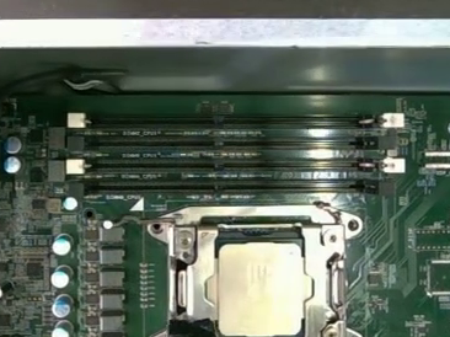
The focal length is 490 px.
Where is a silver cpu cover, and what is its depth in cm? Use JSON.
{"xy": [258, 269], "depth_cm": 22.4}
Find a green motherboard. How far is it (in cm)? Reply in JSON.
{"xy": [48, 186], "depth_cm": 23.0}
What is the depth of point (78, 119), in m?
0.212
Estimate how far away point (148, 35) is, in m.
0.084
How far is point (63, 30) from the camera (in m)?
0.084
